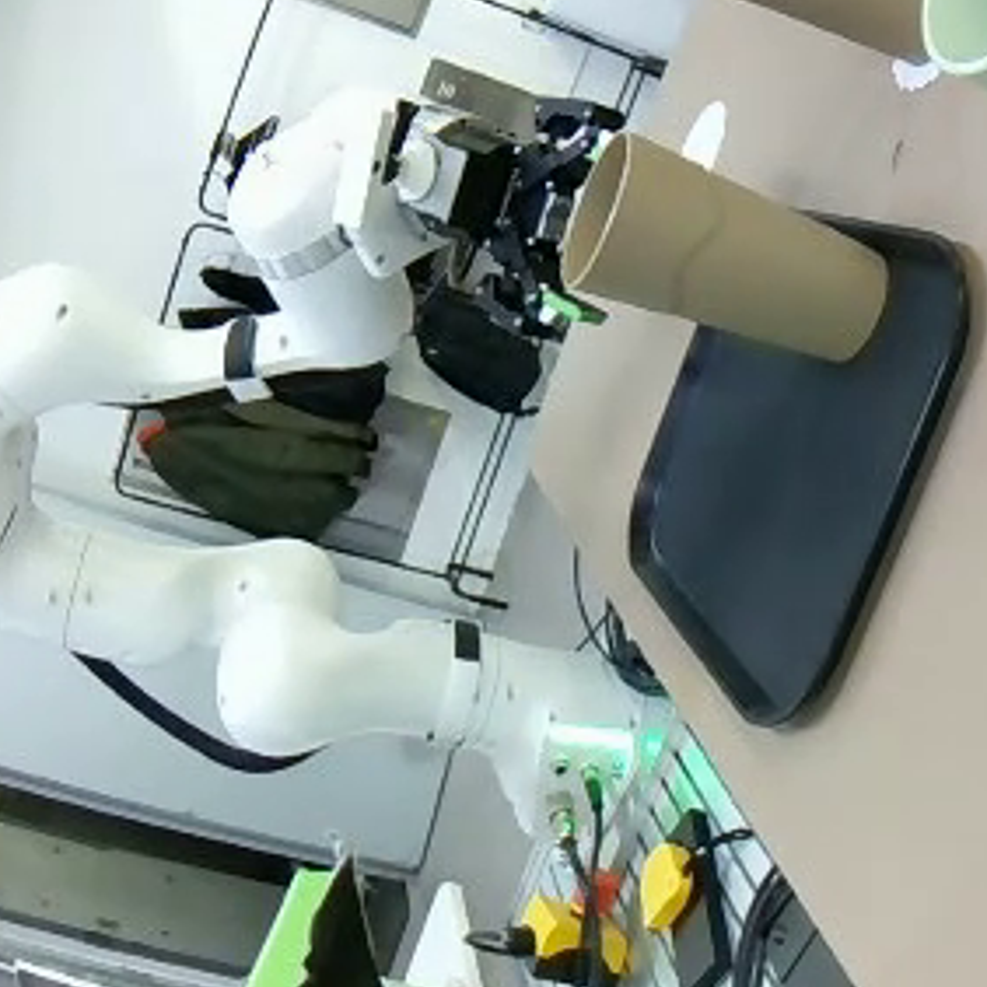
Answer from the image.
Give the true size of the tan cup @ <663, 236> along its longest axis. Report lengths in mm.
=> 167mm
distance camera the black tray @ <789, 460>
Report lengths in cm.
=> 71.5cm
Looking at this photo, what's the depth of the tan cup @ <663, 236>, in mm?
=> 603mm
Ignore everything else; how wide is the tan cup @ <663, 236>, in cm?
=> 7.1cm
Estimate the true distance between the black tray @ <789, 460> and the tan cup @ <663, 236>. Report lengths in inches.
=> 6.6in
